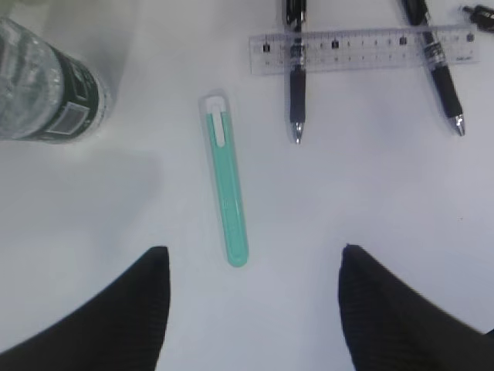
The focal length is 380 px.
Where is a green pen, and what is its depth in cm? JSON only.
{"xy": [218, 121], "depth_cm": 28.0}
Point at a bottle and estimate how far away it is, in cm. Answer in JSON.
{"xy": [54, 100], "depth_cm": 19.3}
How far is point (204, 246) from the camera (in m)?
0.284
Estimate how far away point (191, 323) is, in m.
0.285
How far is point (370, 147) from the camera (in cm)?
28.4
